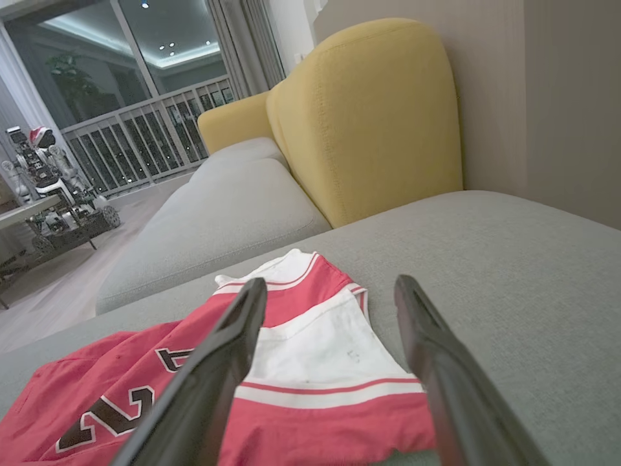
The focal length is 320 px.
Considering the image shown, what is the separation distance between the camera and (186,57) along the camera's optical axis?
3632mm

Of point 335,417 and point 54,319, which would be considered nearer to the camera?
point 335,417

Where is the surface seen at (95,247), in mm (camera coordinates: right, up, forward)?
(-1654, -115, 2513)

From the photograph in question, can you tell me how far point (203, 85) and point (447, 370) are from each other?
4178 mm

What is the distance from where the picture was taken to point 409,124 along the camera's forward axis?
661 millimetres

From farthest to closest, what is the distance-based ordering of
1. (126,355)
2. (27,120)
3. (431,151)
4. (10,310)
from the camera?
(27,120) → (10,310) → (431,151) → (126,355)

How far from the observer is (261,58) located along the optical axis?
351.3 cm

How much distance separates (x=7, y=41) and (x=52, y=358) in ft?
14.040

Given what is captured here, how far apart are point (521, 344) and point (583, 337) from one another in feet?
0.158

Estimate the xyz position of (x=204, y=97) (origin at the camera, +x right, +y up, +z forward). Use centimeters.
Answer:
(-118.9, 151.6, 375.9)

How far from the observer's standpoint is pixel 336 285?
0.351 m

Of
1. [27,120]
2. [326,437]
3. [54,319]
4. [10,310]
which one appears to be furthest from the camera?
[27,120]

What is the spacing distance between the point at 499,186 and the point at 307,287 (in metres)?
0.504

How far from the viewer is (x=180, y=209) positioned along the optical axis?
109.2 centimetres

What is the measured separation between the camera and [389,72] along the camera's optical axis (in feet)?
2.053

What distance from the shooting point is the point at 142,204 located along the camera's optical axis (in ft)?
11.836

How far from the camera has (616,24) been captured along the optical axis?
49.0 centimetres

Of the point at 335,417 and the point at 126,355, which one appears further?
the point at 126,355

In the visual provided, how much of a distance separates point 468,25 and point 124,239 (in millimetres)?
2573

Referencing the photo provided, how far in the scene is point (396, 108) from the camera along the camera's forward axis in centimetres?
64.8

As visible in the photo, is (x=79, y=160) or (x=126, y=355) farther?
(x=79, y=160)

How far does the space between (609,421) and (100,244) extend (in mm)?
3018

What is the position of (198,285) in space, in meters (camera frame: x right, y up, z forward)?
(-0.176, -0.083, 0.509)
